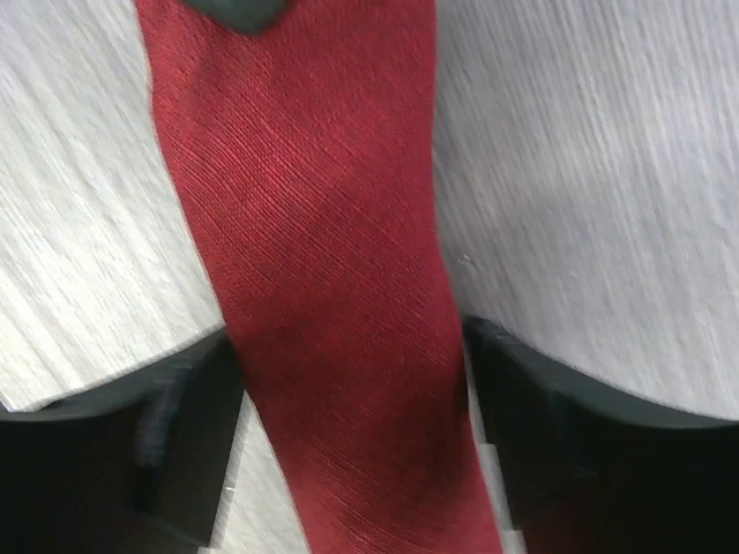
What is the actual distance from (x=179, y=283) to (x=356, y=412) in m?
0.076

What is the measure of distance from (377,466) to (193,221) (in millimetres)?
78

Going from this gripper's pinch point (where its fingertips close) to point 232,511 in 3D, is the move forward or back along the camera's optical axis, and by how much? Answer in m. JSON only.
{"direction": "forward", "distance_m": 0.027}

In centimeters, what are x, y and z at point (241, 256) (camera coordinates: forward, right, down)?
(10.5, -3.0, -0.5)

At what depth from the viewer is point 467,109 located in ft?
0.431

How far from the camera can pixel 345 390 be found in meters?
0.113

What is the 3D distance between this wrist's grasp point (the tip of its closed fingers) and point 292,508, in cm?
8.2

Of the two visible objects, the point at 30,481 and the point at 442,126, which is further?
the point at 442,126

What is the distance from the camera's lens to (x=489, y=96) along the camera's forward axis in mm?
130

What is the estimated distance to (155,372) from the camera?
3.71 inches

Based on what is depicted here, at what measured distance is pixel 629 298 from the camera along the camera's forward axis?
14.8 centimetres

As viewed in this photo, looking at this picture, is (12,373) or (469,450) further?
(12,373)

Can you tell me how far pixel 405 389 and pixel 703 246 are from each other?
108 mm

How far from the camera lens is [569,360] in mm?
155

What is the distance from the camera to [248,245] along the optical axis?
103 millimetres

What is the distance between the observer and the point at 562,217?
0.140m

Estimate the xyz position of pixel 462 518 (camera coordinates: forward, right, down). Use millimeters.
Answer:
(127, 26, 69)

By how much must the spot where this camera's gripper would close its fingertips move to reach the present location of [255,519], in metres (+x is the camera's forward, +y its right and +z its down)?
(0.028, -0.043, 0.078)

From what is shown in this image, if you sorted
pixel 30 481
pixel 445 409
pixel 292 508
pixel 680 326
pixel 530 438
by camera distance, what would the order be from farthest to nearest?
pixel 292 508 → pixel 680 326 → pixel 445 409 → pixel 530 438 → pixel 30 481

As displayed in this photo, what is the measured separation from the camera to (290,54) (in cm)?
9.5

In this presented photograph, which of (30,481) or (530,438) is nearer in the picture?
(30,481)

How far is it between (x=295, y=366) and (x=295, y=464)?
0.103ft

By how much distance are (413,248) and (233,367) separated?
58 millimetres

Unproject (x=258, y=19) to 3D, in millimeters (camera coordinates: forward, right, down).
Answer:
(90, -23, -52)

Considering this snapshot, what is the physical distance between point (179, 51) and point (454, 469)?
0.403 ft

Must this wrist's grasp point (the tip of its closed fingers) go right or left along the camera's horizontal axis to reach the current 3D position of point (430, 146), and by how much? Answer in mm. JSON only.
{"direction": "right", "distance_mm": 17}

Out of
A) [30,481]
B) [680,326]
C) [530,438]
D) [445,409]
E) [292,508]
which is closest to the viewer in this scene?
[30,481]
